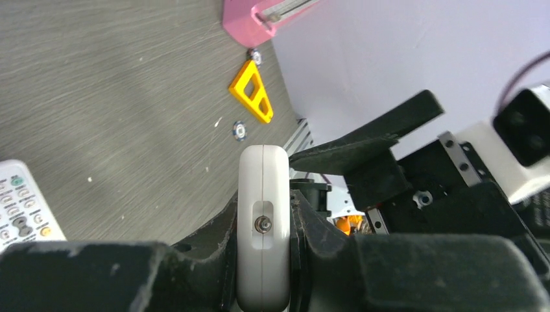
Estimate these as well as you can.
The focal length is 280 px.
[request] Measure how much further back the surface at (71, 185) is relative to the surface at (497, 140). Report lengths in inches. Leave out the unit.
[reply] 4.3
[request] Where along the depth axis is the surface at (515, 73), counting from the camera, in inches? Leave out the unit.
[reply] 21.9
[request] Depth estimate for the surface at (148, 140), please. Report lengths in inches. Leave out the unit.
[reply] 15.3
